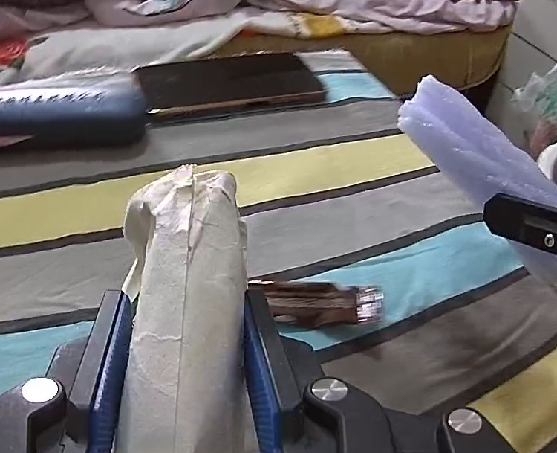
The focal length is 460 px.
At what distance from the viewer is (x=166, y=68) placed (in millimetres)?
364

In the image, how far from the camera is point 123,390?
88mm

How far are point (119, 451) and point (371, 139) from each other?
30.3 cm

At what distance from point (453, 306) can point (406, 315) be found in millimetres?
30

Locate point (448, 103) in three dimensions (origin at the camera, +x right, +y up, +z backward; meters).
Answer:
(0.079, 0.054, -0.194)

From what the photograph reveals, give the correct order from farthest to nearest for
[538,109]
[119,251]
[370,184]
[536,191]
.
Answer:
[538,109], [370,184], [119,251], [536,191]

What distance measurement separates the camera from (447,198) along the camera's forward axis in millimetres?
304

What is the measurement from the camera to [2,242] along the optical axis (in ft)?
0.736

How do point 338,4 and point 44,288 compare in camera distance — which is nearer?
point 44,288

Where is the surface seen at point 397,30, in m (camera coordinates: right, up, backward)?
(0.265, 0.398, -0.876)

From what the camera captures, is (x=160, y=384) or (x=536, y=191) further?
(x=536, y=191)

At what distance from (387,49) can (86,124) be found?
2.456 feet

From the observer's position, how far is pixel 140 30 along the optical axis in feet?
2.265

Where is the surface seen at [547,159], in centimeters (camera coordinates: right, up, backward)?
(25.1, 5.3, -36.5)

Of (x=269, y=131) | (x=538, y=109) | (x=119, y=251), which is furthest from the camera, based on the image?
(x=538, y=109)

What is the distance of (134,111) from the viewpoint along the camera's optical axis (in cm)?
29.6

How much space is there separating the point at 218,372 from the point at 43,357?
0.444ft

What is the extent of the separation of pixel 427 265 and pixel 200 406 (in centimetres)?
20.2

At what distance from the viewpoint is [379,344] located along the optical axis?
0.725ft

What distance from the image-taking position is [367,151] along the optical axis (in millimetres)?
332

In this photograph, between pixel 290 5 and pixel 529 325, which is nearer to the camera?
pixel 529 325

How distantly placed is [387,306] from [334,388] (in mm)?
165

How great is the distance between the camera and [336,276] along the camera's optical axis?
248 mm
